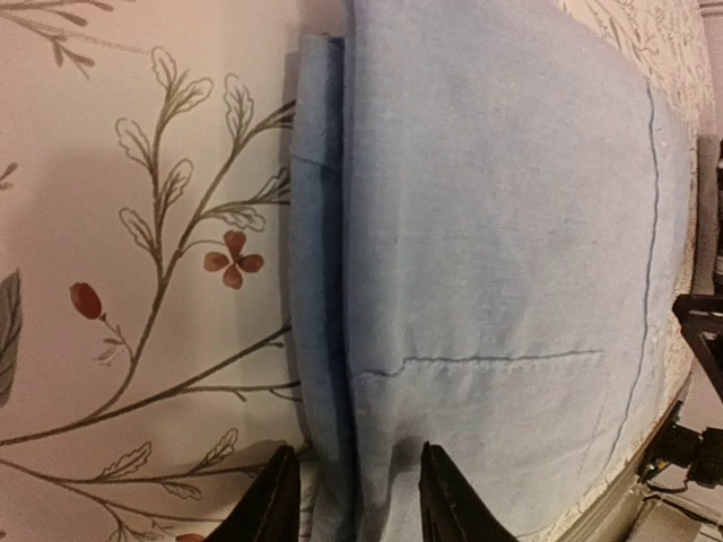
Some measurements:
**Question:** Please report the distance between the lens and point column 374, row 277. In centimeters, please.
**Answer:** 8.7 cm

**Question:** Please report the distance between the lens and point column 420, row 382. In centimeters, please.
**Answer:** 10.6 cm

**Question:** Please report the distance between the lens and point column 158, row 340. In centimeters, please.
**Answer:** 7.3 cm

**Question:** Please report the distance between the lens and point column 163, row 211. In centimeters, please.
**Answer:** 7.0 cm

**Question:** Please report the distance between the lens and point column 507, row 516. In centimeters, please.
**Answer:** 17.4 cm

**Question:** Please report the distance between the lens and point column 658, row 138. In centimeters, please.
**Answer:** 20.8 cm

